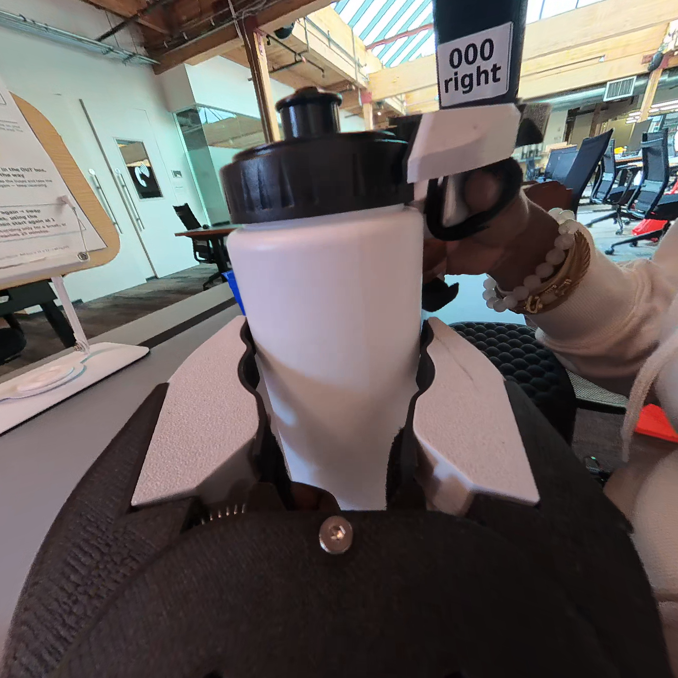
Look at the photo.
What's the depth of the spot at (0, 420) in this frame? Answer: The depth is 1.1 ft.
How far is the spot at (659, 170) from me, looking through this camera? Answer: Depth: 7.7 ft.
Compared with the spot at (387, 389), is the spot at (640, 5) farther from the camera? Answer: yes
